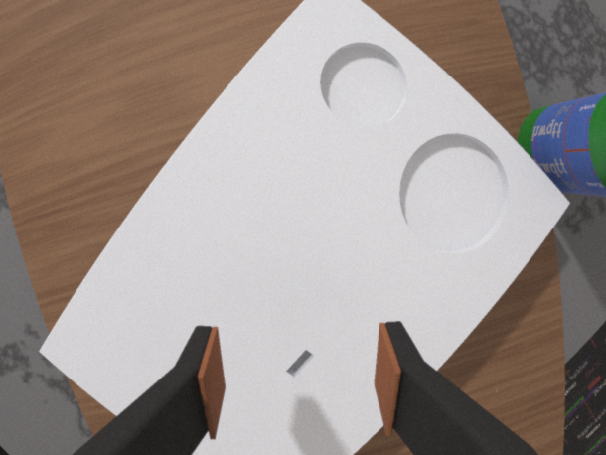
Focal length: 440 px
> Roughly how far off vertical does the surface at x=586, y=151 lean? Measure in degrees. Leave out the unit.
1
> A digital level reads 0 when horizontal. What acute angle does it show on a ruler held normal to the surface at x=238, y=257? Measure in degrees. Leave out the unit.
90
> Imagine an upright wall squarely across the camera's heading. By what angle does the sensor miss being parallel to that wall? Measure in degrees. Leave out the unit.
83
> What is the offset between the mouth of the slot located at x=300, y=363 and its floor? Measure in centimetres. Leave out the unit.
0.7
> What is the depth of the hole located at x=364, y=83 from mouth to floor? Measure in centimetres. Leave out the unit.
0.6
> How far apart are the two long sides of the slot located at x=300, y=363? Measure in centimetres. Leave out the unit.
0.5
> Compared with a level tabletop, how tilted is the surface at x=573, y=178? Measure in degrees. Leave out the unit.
90
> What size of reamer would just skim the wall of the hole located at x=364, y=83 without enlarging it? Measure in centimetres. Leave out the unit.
3.5
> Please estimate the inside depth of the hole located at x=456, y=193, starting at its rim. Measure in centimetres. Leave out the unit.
0.6
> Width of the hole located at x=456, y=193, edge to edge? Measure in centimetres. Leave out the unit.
4.9
